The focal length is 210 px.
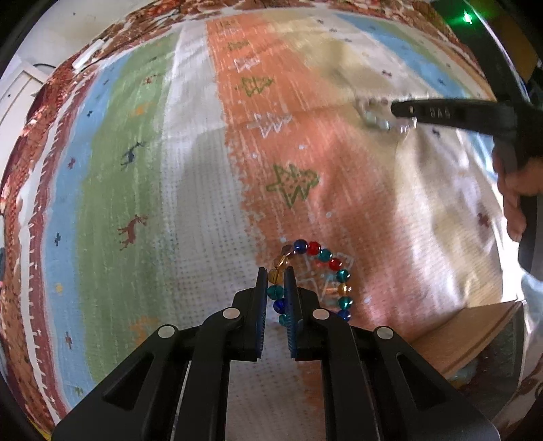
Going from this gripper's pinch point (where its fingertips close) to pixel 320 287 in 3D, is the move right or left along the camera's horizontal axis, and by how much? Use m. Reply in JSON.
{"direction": "right", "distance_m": 0.030}

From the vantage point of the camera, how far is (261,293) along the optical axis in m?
0.095

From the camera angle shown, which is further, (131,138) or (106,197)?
(131,138)

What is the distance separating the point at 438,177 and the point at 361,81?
0.145 metres

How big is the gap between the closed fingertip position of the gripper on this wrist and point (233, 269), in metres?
0.028

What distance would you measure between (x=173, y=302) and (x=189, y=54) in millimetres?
350

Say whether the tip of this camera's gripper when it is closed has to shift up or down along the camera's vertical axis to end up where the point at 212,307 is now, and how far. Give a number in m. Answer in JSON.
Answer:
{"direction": "down", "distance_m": 0.020}

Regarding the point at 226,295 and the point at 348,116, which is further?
the point at 348,116

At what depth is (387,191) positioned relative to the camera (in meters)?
0.153

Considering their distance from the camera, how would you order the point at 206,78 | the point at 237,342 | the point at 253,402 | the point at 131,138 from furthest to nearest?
the point at 206,78
the point at 131,138
the point at 253,402
the point at 237,342

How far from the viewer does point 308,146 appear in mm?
167

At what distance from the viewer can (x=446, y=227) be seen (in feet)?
0.466

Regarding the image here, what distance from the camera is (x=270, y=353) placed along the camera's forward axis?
117 millimetres

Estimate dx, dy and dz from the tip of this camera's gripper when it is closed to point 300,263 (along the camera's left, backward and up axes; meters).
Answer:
(-0.017, -0.007, 0.008)

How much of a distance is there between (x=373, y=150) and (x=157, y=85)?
28.4cm

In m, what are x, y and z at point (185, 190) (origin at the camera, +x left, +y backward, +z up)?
(0.072, -0.155, 0.027)

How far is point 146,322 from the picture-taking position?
0.394 feet

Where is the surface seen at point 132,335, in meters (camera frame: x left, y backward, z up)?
(0.109, -0.116, -0.086)

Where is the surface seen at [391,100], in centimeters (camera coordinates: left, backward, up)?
(-13.6, -18.4, 14.4)

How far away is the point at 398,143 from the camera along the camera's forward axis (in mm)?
169

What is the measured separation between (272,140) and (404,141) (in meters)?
0.133

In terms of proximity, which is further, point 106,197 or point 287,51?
point 287,51

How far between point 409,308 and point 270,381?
11.3 centimetres

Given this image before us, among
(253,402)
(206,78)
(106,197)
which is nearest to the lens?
(253,402)

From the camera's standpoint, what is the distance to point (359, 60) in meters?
0.215

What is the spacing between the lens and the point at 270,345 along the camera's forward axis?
119 millimetres

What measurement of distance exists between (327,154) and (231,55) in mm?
220
